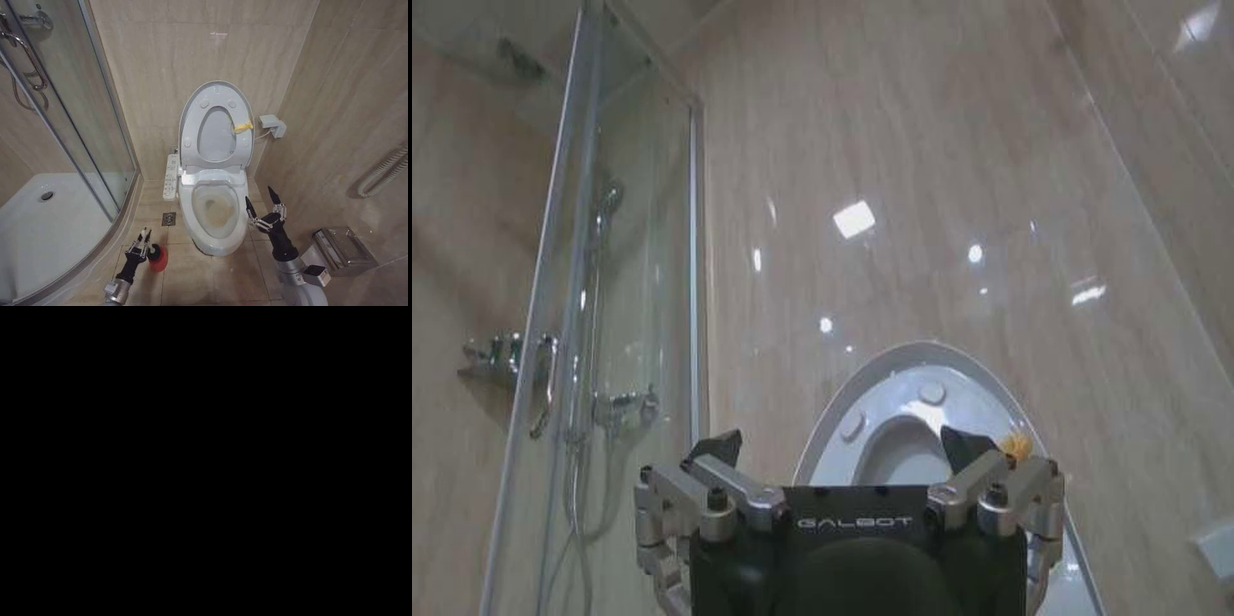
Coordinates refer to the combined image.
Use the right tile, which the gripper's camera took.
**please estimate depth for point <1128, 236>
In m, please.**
The camera is 0.761 m from point <1128, 236>.

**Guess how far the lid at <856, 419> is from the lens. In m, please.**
Somewhere near 0.643 m.

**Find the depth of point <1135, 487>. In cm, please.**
Approximately 65.6 cm.

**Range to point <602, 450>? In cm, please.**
85.4 cm from the camera.

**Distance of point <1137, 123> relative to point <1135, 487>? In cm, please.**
Roughly 45.2 cm in a straight line.

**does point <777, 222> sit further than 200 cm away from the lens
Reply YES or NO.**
NO

